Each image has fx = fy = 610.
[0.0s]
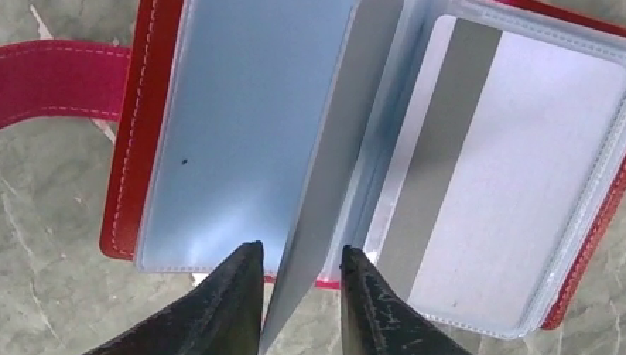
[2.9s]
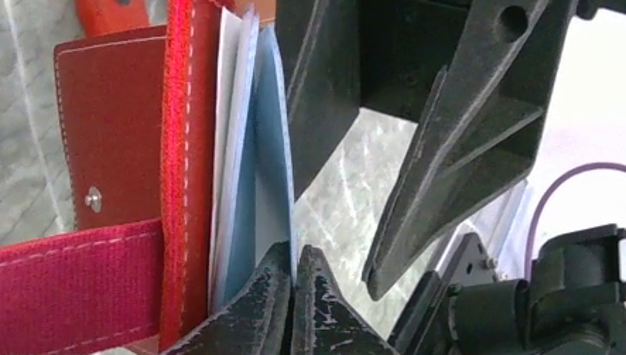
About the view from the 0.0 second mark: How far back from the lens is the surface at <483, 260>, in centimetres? 17.9
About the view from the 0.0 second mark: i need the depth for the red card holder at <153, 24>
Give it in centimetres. 15.7
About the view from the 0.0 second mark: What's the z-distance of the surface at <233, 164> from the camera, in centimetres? 16.5
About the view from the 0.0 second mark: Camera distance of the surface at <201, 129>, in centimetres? 15.9
